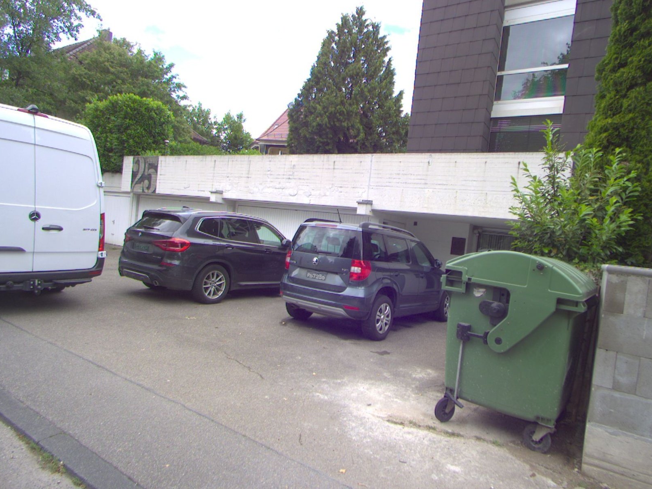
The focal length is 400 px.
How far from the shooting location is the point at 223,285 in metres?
7.59

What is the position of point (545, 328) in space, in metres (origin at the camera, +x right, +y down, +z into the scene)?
(1.60, 0.59, 2.81)

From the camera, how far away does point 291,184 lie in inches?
446

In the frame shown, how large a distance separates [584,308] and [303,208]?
9604 mm

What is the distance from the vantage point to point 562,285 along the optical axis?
2702 mm

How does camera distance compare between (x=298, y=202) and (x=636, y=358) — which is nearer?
(x=636, y=358)

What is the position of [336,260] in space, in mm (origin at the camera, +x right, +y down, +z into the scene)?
(161, 220, 5766)

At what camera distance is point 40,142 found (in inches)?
222

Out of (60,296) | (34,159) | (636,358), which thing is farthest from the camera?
(60,296)

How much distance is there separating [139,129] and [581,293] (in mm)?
16771

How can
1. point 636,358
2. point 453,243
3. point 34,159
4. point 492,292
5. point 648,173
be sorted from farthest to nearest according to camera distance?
point 453,243 > point 34,159 > point 648,173 > point 492,292 > point 636,358

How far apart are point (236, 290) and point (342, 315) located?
2.98 metres

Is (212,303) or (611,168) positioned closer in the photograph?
(611,168)

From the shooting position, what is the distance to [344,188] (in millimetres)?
10369

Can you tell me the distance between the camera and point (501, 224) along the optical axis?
31.1 feet

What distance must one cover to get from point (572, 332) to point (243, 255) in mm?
6180

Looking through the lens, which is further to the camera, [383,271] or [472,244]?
[472,244]

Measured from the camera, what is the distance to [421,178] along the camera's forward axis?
9143mm

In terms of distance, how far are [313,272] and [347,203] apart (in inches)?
179

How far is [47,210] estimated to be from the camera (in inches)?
223

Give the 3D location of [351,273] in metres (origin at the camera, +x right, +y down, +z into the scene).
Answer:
(0.36, 0.39, 5.56)

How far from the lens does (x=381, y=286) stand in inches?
229

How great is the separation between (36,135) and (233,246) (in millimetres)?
3278
